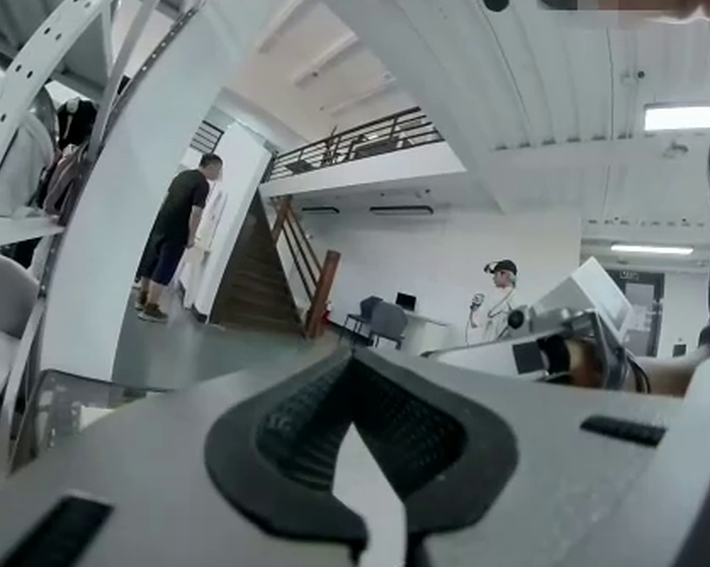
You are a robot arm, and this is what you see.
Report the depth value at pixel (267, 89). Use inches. 186.0 in
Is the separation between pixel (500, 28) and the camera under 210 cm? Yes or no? yes
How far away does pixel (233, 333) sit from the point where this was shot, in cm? 250.7 cm
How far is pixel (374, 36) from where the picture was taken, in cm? 106.7 cm
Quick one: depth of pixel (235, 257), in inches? 99.1 in
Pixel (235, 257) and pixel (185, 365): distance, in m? 1.279 m
